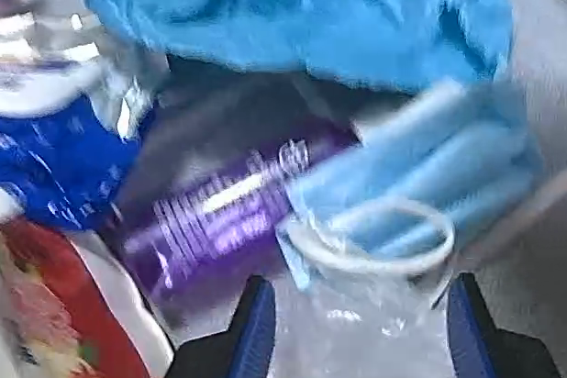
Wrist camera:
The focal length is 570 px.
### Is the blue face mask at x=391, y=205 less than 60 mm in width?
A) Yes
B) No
A) Yes

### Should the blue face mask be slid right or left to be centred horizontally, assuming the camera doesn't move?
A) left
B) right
A) left

